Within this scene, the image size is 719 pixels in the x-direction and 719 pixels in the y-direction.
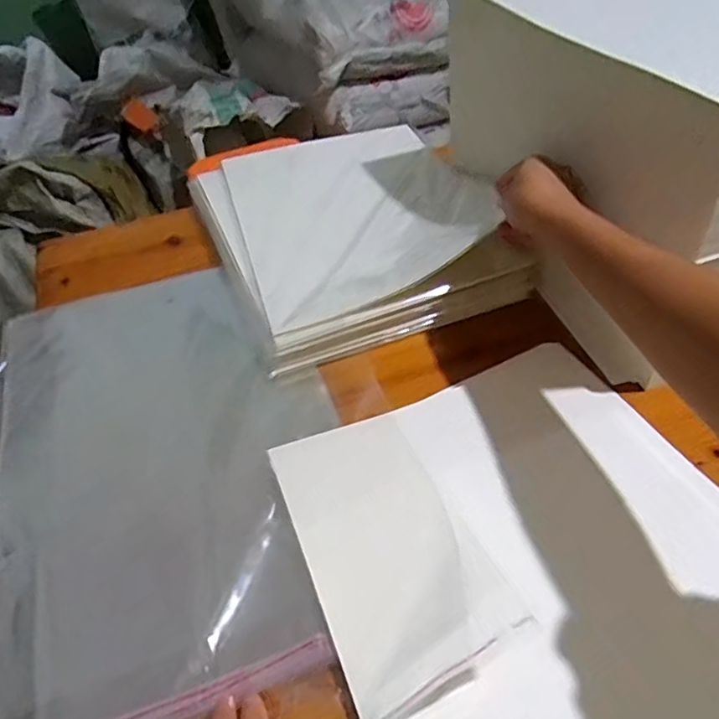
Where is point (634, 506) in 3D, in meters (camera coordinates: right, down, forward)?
(0.195, 0.104, 0.421)

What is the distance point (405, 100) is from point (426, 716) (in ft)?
5.636

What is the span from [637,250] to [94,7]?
2.241 metres

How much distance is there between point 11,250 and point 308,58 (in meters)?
0.952

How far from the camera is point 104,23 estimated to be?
2.015 m

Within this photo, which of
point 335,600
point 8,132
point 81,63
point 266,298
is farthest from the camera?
point 81,63

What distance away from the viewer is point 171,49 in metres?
1.953

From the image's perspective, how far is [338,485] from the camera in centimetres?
44.8

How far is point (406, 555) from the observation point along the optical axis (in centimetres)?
40.6

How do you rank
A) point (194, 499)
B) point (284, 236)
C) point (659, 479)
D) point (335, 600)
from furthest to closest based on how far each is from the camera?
point (284, 236) > point (194, 499) > point (659, 479) > point (335, 600)

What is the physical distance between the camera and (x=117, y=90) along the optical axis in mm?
1767

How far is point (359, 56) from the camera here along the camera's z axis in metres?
1.612

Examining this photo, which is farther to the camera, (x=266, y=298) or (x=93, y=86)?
(x=93, y=86)

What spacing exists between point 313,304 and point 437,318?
116mm

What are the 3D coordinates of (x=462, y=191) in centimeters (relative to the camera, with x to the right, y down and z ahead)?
(11.5, -18.6, 65.8)

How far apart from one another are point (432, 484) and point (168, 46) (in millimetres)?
2003

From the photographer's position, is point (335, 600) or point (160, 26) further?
point (160, 26)

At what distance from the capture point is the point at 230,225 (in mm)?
687

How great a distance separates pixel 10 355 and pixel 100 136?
1.506 meters

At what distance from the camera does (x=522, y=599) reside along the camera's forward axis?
0.377 metres

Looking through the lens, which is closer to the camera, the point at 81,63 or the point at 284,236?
the point at 284,236

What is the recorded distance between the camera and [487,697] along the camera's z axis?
1.123ft

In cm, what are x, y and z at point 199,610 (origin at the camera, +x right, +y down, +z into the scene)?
(-11.0, 17.2, 40.7)
